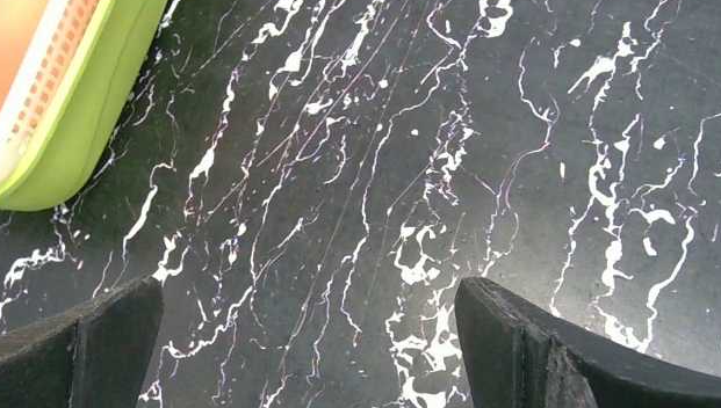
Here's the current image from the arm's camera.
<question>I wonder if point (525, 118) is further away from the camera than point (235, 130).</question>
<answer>No.</answer>
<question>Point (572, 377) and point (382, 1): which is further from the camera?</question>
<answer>point (382, 1)</answer>
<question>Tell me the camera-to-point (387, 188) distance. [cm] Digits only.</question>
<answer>35.9</answer>
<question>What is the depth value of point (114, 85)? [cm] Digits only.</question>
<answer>41.2</answer>
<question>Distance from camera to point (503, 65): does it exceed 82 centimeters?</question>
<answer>No.</answer>
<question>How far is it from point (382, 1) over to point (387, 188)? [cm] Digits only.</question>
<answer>15.9</answer>
